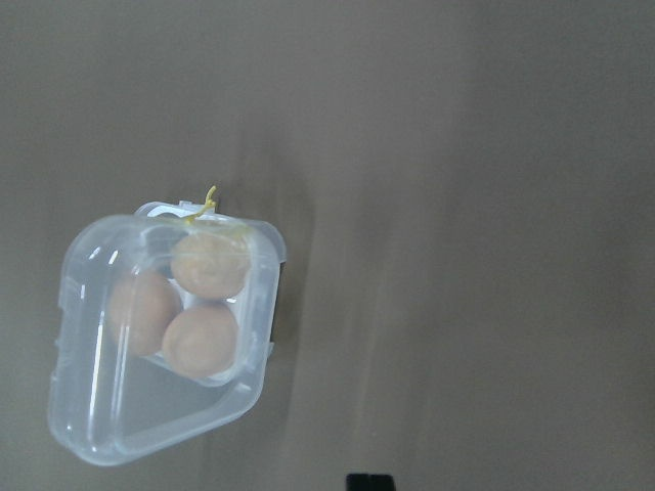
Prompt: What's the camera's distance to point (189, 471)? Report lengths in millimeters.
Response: The depth is 338 mm.

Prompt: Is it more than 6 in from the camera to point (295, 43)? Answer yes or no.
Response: Yes

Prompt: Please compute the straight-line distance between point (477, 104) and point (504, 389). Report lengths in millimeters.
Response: I get 141 mm.

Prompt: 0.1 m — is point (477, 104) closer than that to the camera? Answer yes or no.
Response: No

